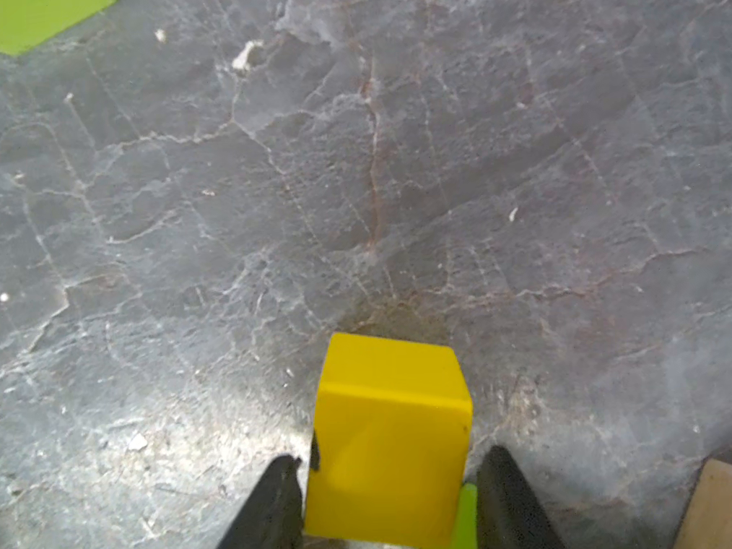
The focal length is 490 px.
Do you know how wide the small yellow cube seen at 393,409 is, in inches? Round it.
Around 1in across.
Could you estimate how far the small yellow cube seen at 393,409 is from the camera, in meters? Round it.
Close to 0.09m.
